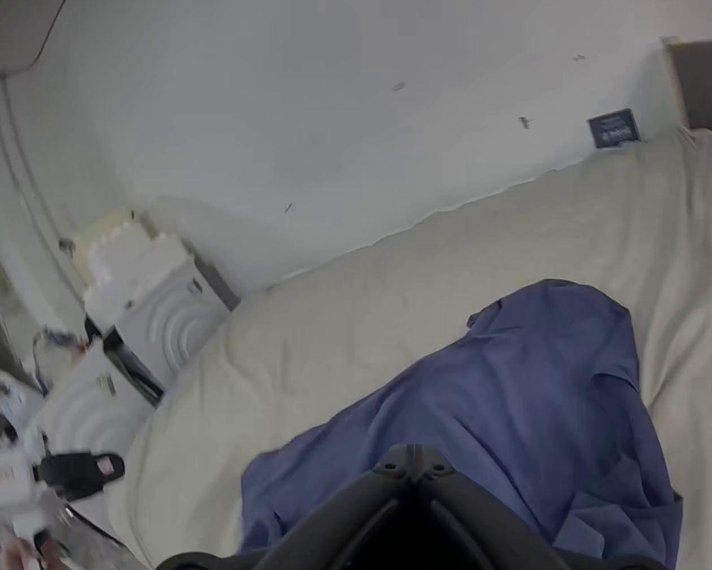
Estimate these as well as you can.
The z-distance from the camera to the spot at pixel (x=166, y=135) is 4 feet.
Straight-line distance, the spot at pixel (x=358, y=164) to the spot at pixel (x=610, y=464): 4 feet.
The spot at pixel (x=177, y=358) is at a depth of 4 feet.
From the look of it, the spot at pixel (x=395, y=213) is 4 feet from the camera.
Of the two, the spot at pixel (x=610, y=464) and the spot at pixel (x=358, y=164), the one nearest the camera is the spot at pixel (x=610, y=464).
